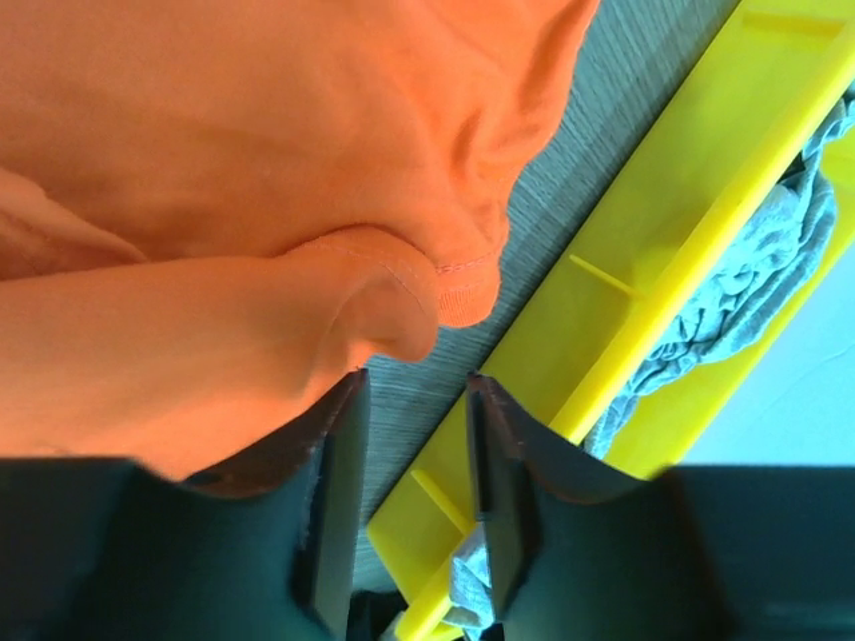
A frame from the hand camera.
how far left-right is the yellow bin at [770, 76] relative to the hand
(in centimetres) 13.9 centimeters to the right
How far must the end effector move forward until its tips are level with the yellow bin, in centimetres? 12.6 centimeters
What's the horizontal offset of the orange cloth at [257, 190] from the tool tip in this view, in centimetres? 4.1 centimeters to the left
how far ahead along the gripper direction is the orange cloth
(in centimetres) 2.7 centimeters
